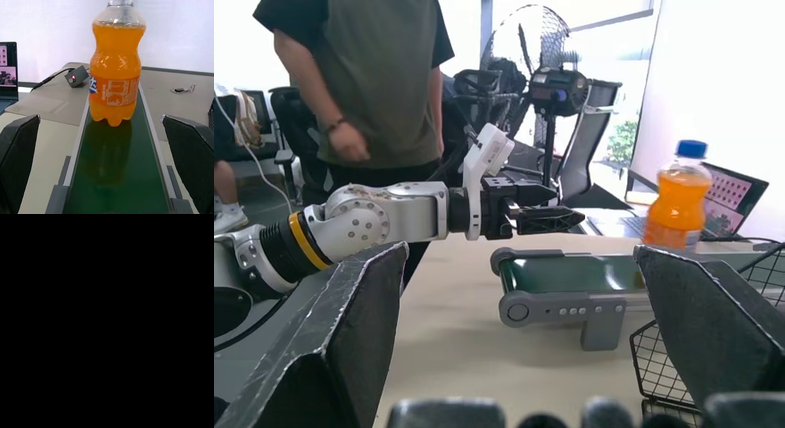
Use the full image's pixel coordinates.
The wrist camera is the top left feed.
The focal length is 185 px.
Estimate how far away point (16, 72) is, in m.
0.702
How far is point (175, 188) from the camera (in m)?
0.153
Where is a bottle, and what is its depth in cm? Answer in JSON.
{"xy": [116, 79], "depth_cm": 20.9}
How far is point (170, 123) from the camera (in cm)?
9.4
